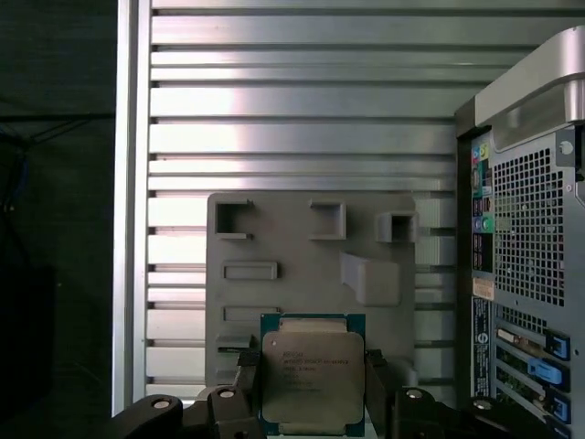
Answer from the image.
**Question:** Let me know whether point x=172, y=321 is farther from the camera than 600mm.
A) Yes
B) No
**Answer:** B

**Question:** is the cpu located at x=312, y=377 nearer to camera compared to the grey tray located at x=303, y=264
A) No
B) Yes
**Answer:** B

**Question:** Okay, point x=478, y=288 versus point x=271, y=401: which one's closer to the camera?
A) point x=478, y=288
B) point x=271, y=401
**Answer:** B

**Question:** distance camera point x=185, y=341
A) 250mm
B) 385mm
**Answer:** B

